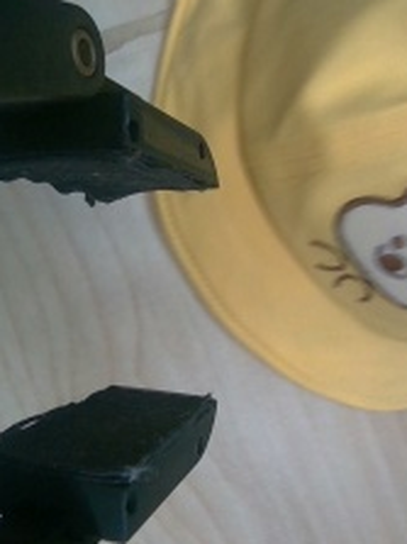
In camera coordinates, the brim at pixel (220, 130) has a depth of 186 millimeters.
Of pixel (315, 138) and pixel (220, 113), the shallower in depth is pixel (315, 138).
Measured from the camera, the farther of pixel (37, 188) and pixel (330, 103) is pixel (37, 188).
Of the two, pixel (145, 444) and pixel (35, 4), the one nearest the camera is pixel (35, 4).
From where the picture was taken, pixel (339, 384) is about 231 millimeters away.
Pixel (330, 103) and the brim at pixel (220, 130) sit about 47 millimeters from each other.
